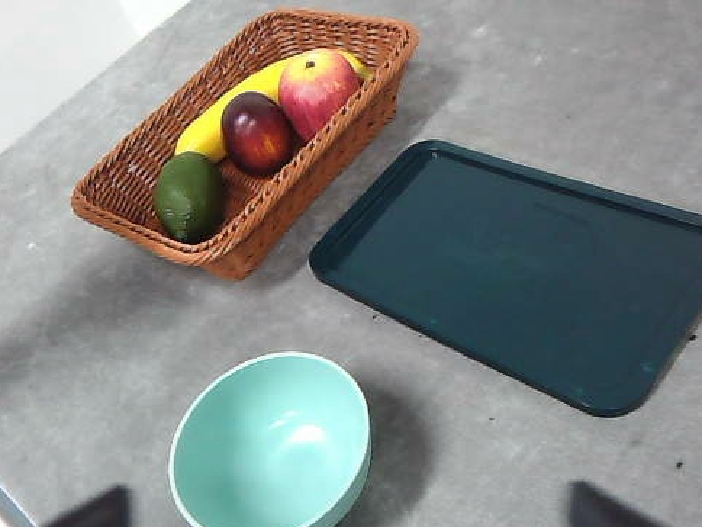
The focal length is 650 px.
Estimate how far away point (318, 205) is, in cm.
55.9
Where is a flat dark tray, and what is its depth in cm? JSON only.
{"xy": [525, 270], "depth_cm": 45.3}
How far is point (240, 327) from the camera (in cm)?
50.3
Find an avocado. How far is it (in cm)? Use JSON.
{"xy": [192, 192], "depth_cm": 52.8}
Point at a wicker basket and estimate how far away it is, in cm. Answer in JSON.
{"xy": [237, 250], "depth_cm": 49.6}
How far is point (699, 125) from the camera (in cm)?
49.0
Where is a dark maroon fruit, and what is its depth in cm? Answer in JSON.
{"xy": [257, 129], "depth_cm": 54.8}
